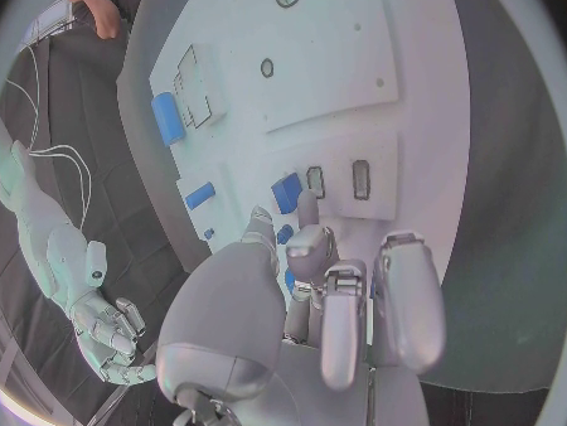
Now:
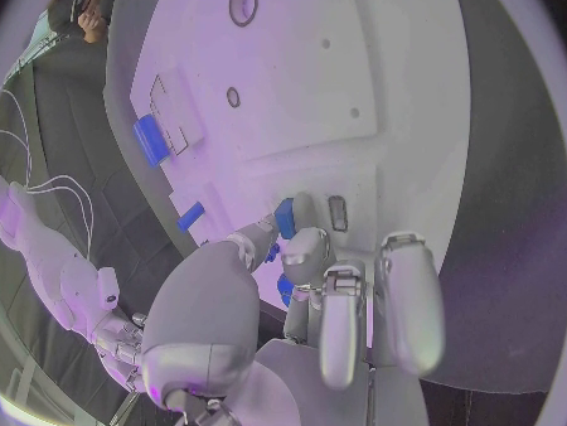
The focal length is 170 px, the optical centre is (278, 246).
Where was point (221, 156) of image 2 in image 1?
[242, 131]
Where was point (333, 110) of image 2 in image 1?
[361, 80]
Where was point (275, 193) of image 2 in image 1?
[296, 164]
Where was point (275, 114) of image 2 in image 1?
[307, 83]
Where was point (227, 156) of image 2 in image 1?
[249, 130]
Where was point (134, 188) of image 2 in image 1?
[135, 185]
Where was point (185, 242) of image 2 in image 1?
[184, 240]
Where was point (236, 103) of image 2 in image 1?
[269, 74]
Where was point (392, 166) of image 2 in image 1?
[410, 134]
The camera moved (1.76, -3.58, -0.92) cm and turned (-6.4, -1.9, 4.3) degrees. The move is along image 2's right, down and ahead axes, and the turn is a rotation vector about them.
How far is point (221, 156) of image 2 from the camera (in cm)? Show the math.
In image 1: (242, 131)
Lens distortion: too large to triangulate
Depth by eye ~ 15.4 cm
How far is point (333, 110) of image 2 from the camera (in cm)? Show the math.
In image 1: (361, 80)
Lens distortion: too large to triangulate
Depth by eye ~ 7.5 cm
